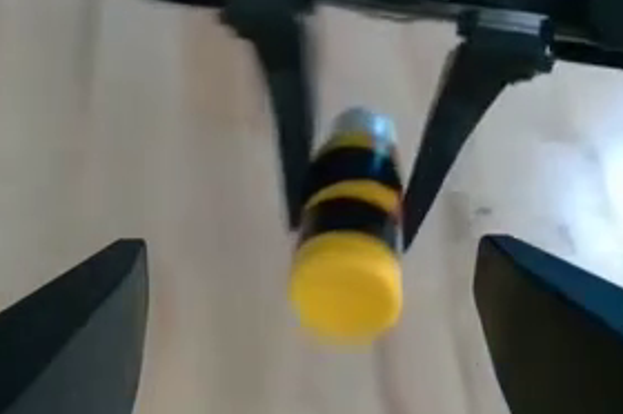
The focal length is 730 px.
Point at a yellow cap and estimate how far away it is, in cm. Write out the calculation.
Pixel: (345, 279)
Opposite edges: (345, 232), (345, 343)
Apparent size = 343 - 232 = 111 px
Real size ~ 3.3 cm
Depth = focal length * real size / apparent size = 730 * 3.3 / 111 = 21.7 cm
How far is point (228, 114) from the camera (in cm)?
36.7
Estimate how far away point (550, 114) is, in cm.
45.3
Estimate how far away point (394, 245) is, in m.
0.22
